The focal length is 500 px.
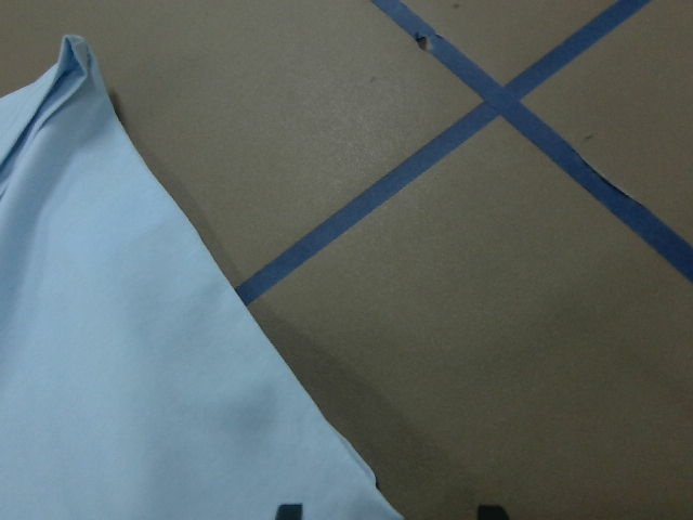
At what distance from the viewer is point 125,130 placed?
0.886ft

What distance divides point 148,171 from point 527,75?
0.187 meters

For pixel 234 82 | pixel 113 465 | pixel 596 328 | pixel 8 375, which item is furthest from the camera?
pixel 234 82

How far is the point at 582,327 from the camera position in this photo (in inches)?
6.99

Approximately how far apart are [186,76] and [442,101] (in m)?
0.142

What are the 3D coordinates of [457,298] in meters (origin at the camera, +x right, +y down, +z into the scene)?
(0.042, 0.015, 0.192)

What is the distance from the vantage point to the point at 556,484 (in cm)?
16.2

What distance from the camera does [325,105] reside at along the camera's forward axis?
0.797 feet

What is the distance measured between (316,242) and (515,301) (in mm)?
85

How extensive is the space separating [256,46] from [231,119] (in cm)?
4.7

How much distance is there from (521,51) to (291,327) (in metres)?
0.160

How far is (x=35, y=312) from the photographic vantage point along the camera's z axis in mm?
238

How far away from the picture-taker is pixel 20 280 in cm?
24.7

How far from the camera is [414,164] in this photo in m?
0.218

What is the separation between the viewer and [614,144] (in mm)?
199

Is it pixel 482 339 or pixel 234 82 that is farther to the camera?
pixel 234 82

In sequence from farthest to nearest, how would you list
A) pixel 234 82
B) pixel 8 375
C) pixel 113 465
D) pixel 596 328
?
pixel 234 82 > pixel 8 375 > pixel 113 465 > pixel 596 328

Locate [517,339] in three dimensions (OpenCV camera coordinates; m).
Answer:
(0.061, 0.029, 0.181)

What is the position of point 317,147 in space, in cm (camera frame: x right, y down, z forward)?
(-1.4, -5.2, 23.5)

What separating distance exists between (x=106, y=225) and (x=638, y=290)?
0.763ft

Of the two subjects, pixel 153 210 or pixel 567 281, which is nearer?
pixel 567 281

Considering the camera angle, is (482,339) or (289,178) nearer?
(482,339)

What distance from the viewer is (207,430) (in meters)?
0.194
